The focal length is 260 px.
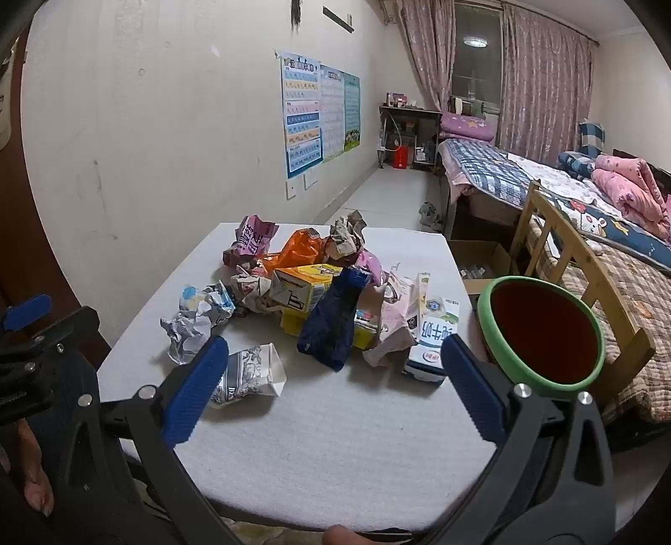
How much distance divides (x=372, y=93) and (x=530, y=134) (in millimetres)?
1931

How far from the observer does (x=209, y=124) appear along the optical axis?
602 millimetres

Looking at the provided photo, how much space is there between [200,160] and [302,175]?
65.0 cm

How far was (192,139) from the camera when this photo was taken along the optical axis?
566 mm

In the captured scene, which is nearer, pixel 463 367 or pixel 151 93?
pixel 463 367

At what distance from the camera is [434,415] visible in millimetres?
233

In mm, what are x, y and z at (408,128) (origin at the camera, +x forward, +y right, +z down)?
(2577, 844, -1653)

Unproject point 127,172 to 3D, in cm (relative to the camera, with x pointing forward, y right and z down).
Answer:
(41.4, -47.2, -22.2)

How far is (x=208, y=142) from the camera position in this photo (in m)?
0.625

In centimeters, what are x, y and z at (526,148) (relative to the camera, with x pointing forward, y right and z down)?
(218.1, 225.7, -143.5)

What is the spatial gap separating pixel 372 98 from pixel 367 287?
2404mm

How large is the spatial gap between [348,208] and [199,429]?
168.2 cm

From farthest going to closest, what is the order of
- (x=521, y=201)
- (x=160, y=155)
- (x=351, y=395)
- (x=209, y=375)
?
(x=521, y=201), (x=160, y=155), (x=351, y=395), (x=209, y=375)

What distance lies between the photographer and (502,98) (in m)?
1.990

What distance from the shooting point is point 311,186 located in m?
1.334

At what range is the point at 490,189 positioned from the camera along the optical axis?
797 mm

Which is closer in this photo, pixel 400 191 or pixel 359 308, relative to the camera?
pixel 359 308

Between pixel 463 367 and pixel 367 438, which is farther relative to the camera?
pixel 367 438

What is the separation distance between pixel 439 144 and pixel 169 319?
265.5 centimetres

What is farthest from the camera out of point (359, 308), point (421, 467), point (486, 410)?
point (359, 308)

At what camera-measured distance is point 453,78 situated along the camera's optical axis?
2134 mm

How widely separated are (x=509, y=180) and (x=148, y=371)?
1239 millimetres

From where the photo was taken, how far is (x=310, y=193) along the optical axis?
4.389 ft
